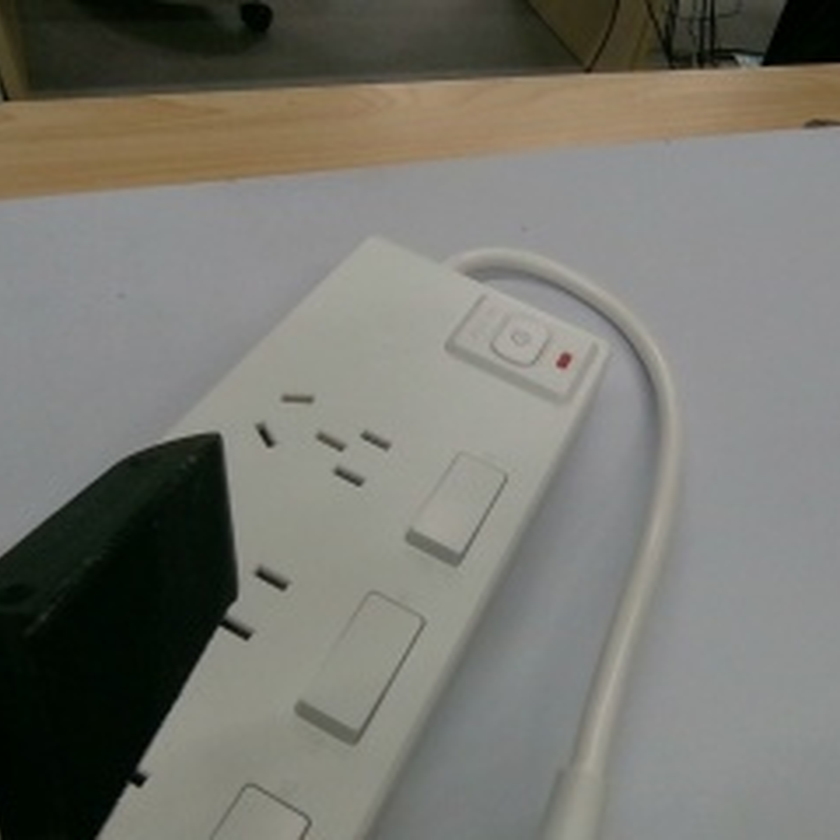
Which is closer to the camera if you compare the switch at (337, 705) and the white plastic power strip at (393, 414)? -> the switch
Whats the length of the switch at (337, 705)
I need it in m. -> approximately 0.029 m
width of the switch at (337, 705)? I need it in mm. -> approximately 13 mm
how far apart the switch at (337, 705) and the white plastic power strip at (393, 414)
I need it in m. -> approximately 0.076 m
